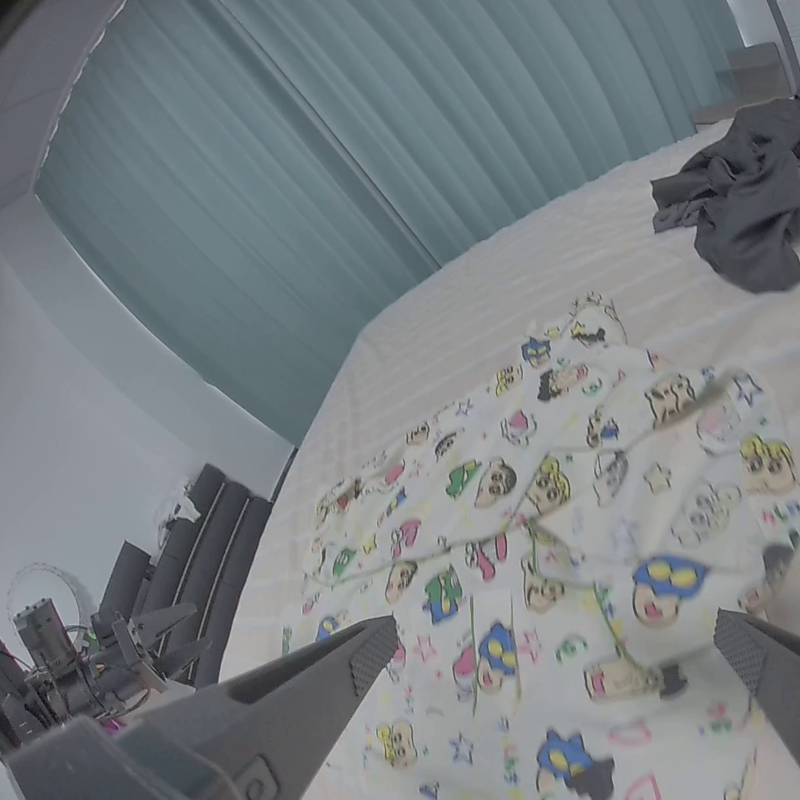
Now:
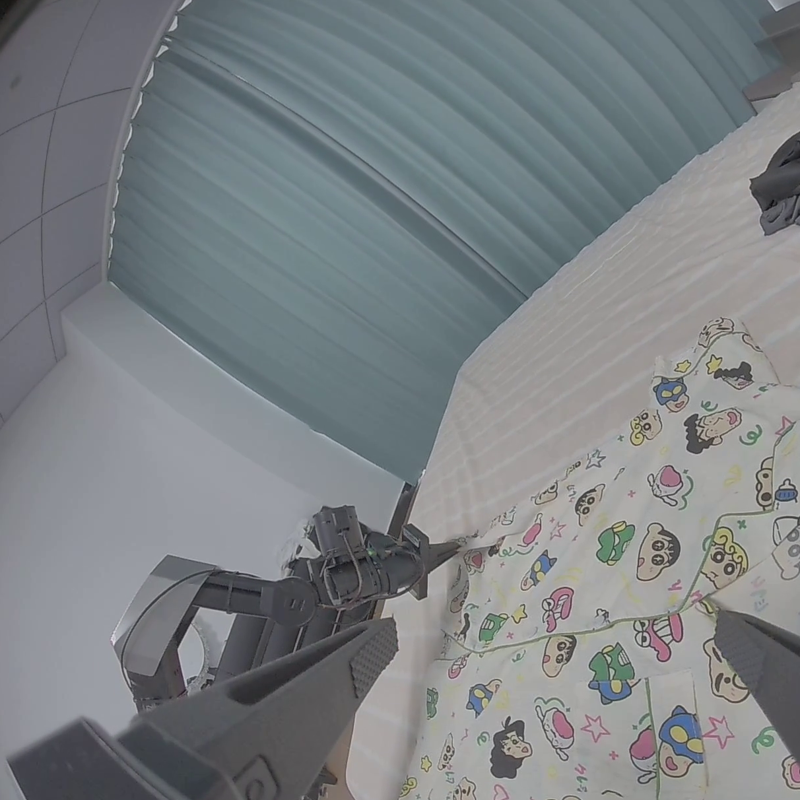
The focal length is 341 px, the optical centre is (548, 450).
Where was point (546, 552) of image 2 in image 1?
[403, 490]
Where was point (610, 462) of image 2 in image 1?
[474, 410]
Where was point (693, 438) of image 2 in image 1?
[544, 389]
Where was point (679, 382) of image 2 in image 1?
[545, 343]
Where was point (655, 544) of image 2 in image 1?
[494, 476]
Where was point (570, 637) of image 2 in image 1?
[412, 564]
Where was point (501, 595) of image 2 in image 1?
[358, 530]
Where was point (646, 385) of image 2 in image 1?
[517, 345]
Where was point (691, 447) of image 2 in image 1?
[541, 396]
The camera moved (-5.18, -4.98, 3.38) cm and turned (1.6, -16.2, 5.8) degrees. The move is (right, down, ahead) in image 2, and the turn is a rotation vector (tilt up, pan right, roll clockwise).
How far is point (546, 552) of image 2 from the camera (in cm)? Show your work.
In image 1: (403, 490)
Lens distortion: small
Corrected for the turn = (403, 490) rotated by (-1.6, 16.2, -5.8) degrees = (511, 505)
Shift in y = 505 - 552 = -47 px
Pixels from centre = 505 - 450 = 55 px
Depth = (focal length · move down - pixels from centre · move ahead) / shift = (341 · (-4.98) - 55 · 3.38) / (-47) = (-1698.18 - 185.9) / (-47) = -1884.08 / (-47) = 40.1 cm
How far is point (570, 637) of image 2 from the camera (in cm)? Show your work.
In image 1: (412, 564)
Lens distortion: too large to triangulate
Depth ≈ 30.7 cm
